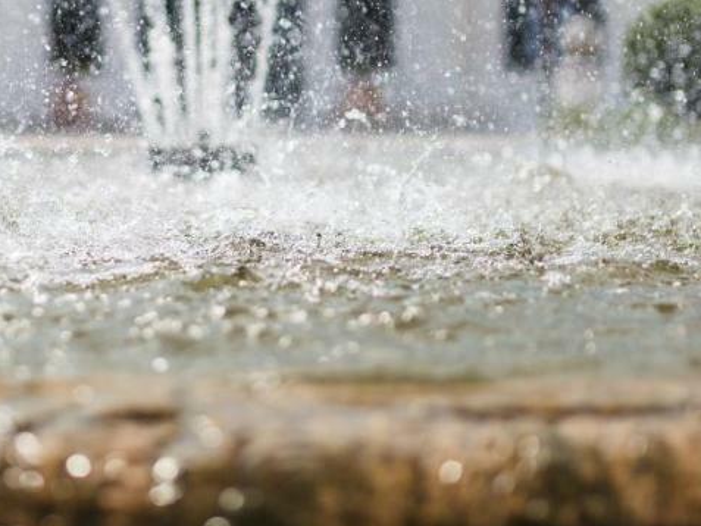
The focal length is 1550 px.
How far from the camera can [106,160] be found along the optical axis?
8.80m

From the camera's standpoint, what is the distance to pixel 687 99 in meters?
13.4

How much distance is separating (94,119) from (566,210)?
13366mm

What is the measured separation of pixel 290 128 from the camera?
15058 millimetres

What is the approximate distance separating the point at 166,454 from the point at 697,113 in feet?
40.9

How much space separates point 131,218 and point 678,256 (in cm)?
161

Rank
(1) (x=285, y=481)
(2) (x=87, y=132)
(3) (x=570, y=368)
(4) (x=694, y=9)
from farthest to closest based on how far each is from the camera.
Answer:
(2) (x=87, y=132), (4) (x=694, y=9), (3) (x=570, y=368), (1) (x=285, y=481)

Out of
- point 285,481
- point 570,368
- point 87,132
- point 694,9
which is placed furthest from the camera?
point 87,132

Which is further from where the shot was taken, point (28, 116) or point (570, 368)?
point (28, 116)

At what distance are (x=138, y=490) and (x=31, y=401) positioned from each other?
11 cm

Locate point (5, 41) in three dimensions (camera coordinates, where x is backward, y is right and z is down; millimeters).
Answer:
(-18062, -4096, -2620)

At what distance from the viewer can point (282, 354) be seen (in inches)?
57.4

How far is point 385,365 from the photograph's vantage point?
1.31 meters

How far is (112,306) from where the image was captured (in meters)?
1.96

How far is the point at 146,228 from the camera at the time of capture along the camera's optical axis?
11.9 feet

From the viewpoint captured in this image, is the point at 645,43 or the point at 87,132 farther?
the point at 87,132

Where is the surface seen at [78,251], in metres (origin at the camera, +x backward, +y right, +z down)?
(-2.86, -0.51, -0.02)

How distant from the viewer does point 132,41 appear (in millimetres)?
17602

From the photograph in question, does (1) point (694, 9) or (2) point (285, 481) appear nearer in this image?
(2) point (285, 481)

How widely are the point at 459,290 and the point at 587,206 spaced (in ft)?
8.35

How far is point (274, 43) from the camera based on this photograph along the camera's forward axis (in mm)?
18389

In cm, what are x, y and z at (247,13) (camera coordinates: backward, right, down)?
(-1909, -127, -309)

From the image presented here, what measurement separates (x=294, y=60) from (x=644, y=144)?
8206 millimetres
